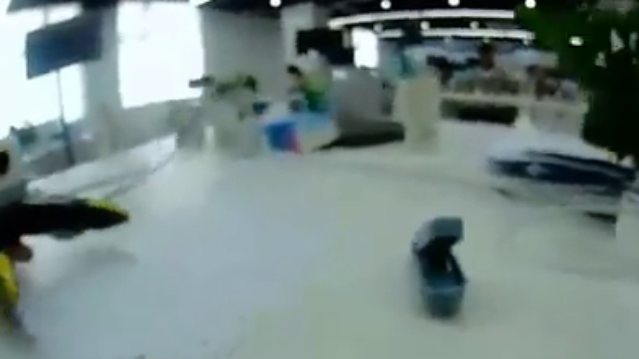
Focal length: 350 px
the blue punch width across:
26 millimeters.
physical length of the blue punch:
57 millimeters.
